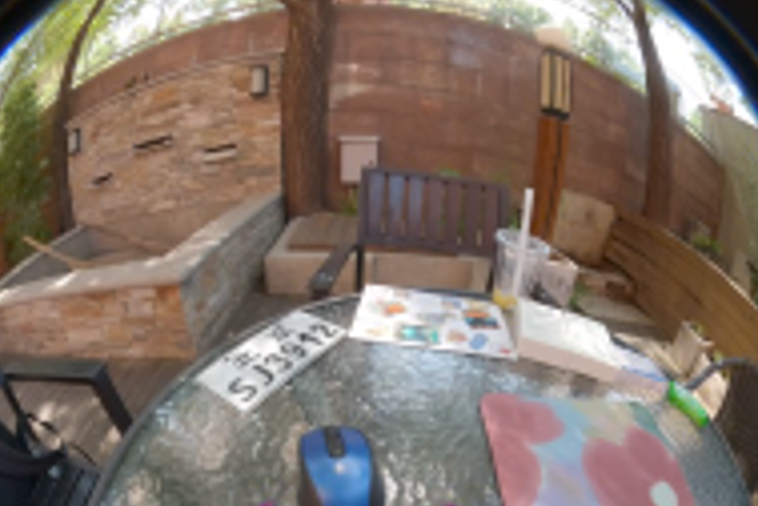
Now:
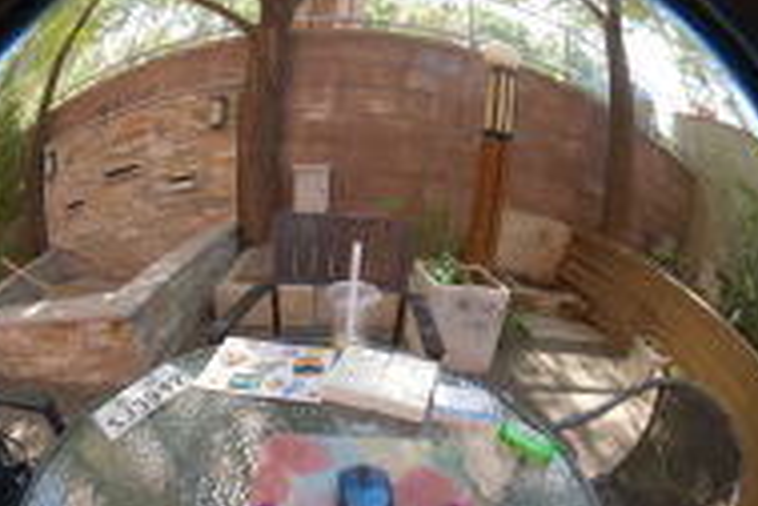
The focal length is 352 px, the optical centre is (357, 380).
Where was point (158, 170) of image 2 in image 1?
[195, 140]
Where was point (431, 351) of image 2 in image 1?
hidden
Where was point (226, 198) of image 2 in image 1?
[270, 167]
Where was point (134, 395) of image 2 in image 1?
[262, 350]
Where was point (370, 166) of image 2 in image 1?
[419, 139]
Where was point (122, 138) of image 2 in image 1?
[153, 110]
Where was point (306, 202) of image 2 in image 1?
[354, 173]
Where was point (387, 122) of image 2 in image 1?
[434, 96]
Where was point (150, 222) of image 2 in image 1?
[186, 194]
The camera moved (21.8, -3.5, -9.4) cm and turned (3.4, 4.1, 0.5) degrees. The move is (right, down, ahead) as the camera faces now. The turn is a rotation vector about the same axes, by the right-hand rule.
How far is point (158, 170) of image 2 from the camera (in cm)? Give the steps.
Same point in image 1: (195, 140)
Lens distortion: too large to triangulate
Estimated depth ≈ 240.8 cm
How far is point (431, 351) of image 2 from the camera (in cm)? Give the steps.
Same point in image 1: hidden, so can't triangulate
Estimated depth ≈ 81.4 cm
